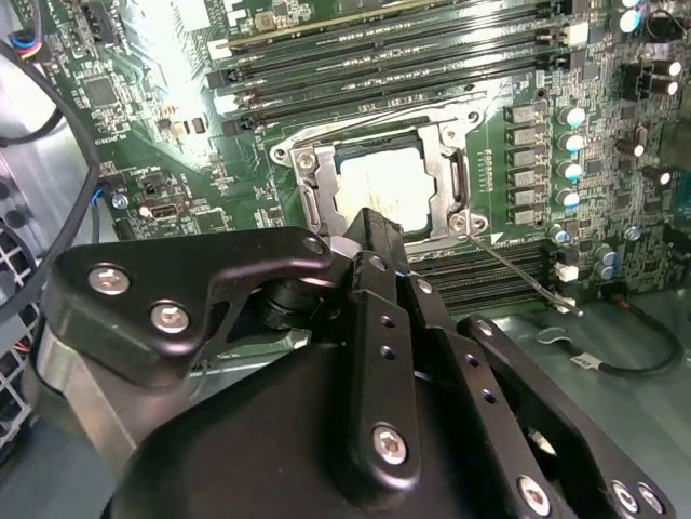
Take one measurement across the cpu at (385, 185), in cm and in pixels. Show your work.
True size ≈ 4.9 cm
Opposite edges: (338, 181), (434, 191)
Size in pixels = sqrt((434 - 338)^2 + (191 - 181)^2) = 97 px
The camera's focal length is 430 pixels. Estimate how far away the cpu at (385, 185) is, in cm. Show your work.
Depth = focal length * true size / size in pixels = 430 * 4.9 / 97 = 21.7 cm
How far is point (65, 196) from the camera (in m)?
0.236
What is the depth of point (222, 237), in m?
0.097
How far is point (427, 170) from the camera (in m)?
0.208
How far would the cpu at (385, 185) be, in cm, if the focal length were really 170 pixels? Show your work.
Depth = focal length * true size / size in pixels = 170 * 4.9 / 97 = 8.6 cm
